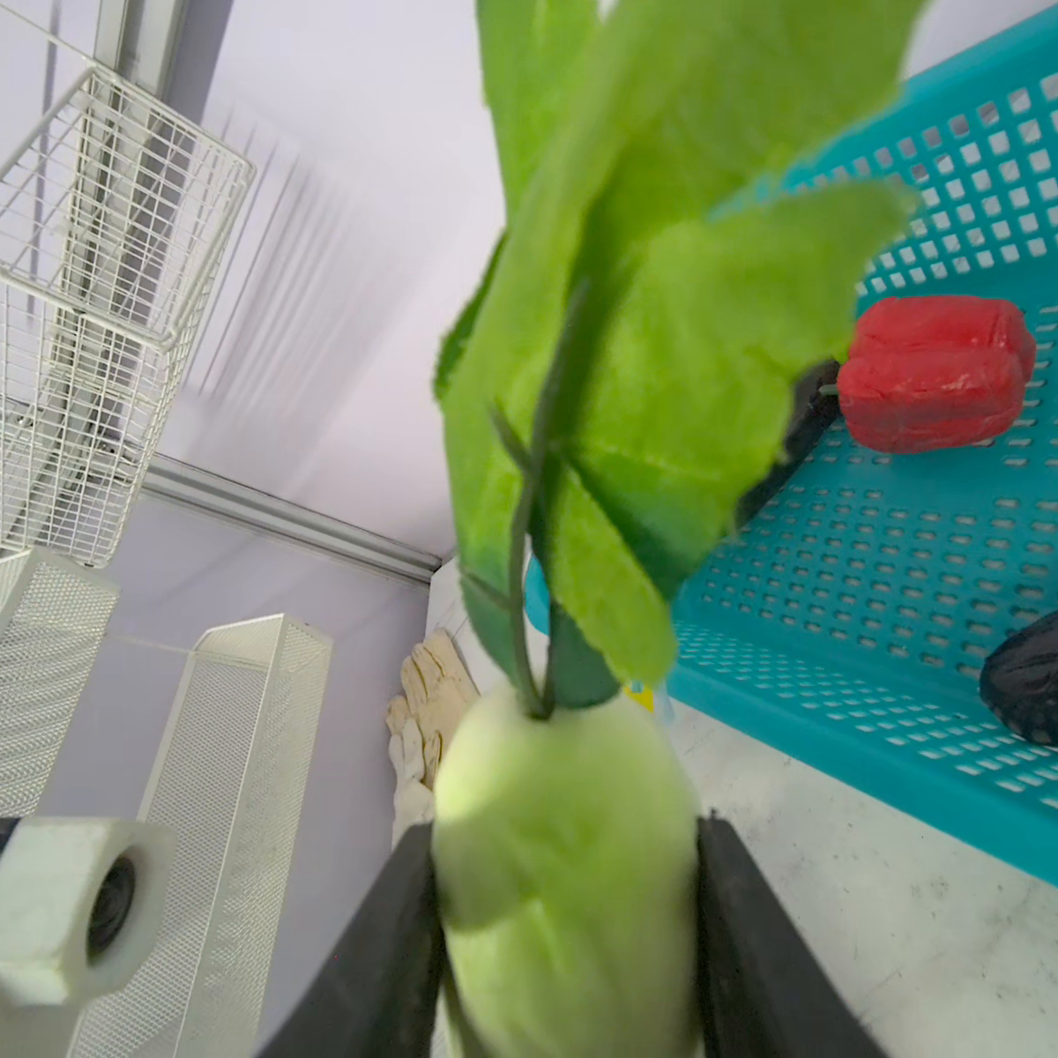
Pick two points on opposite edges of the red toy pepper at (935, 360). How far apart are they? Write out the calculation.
Actual size: about 6.5 cm
Edge pixels: (933, 297), (940, 448)
Size in the image = sqrt((940 - 933)^2 + (448 - 297)^2) = 151 px
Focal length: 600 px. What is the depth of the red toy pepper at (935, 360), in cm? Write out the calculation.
Depth = focal length * actual size / size in the image = 600 * 6.5 / 151 = 25.8 cm
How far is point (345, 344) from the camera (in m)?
0.51
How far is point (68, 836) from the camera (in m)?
0.12
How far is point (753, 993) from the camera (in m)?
0.06
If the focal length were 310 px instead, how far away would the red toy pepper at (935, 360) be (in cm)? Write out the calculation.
Depth = focal length * actual size / size in the image = 310 * 6.5 / 151 = 13.3 cm
